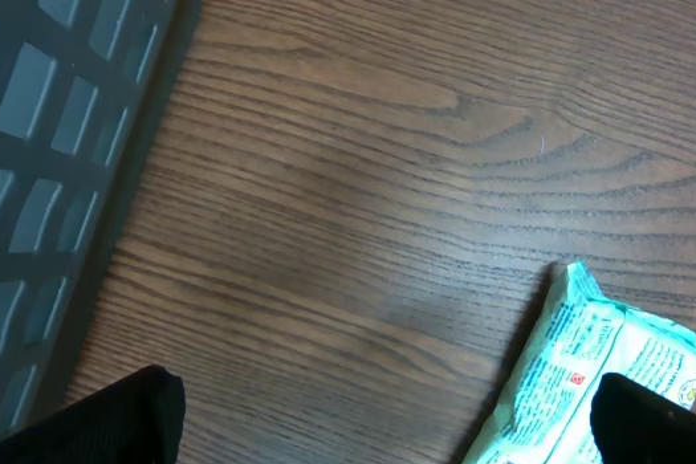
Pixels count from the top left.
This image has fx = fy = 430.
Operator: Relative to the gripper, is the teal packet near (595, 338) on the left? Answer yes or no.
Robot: no
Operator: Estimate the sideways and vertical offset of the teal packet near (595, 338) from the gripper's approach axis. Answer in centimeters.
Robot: right by 9.1 centimeters; down by 4.6 centimeters
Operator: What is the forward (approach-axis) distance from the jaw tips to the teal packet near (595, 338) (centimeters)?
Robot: 7.5 centimeters
